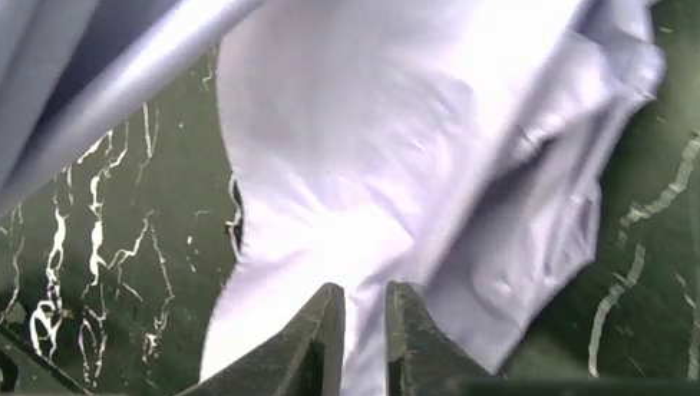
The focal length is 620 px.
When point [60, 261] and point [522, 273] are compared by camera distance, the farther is point [60, 261].
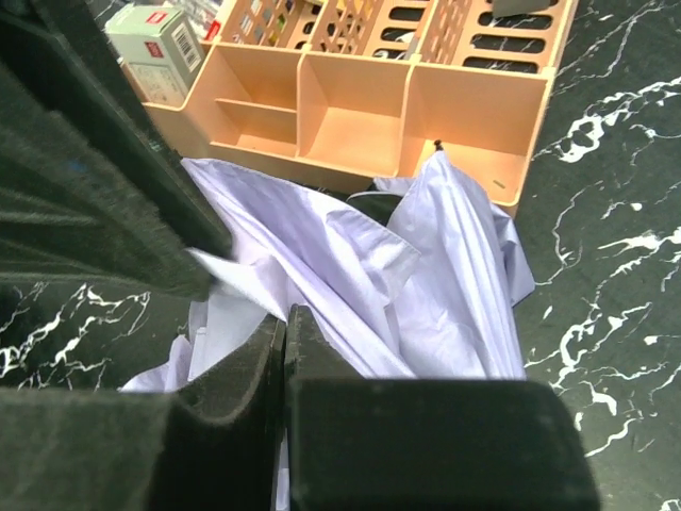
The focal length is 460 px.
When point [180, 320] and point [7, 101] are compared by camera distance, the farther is point [180, 320].
